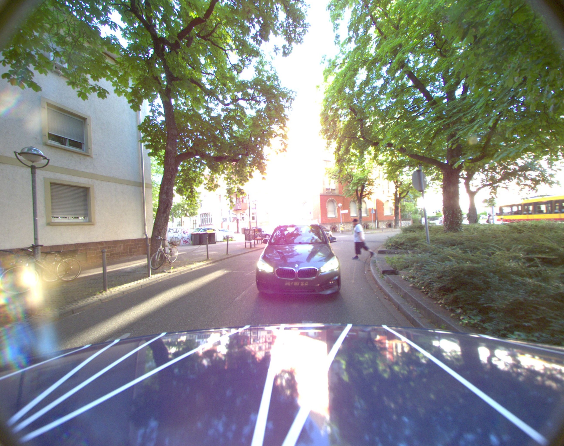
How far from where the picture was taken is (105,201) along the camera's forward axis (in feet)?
30.3

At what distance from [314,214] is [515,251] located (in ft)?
78.2

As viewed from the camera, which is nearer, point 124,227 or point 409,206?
point 124,227

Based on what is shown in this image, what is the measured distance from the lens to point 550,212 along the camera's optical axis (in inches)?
909

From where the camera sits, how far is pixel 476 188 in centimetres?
1665

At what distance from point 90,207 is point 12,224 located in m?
2.30

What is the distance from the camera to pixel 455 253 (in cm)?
435

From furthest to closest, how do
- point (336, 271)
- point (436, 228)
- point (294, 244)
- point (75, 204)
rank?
point (436, 228), point (75, 204), point (294, 244), point (336, 271)

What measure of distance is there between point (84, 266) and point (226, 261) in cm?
576

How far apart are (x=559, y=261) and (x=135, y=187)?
46.8ft

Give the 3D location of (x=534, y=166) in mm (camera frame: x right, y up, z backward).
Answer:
(16525, 3857, -13014)

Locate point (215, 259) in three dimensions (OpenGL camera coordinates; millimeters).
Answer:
(-3345, -1695, -9733)

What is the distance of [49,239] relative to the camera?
7364mm

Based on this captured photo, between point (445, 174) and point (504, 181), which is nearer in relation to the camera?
point (445, 174)

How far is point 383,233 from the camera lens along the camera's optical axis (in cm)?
2277

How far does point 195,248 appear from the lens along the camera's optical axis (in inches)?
601

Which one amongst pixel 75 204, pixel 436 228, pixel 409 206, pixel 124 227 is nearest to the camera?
pixel 75 204

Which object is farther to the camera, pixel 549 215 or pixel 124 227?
pixel 549 215

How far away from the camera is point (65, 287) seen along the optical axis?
231 inches

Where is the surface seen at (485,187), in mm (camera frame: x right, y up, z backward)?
(15414, 2887, -15086)

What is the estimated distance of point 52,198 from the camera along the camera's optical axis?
7.67 metres

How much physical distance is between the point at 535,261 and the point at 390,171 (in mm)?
11842

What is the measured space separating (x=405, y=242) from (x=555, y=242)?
457 centimetres
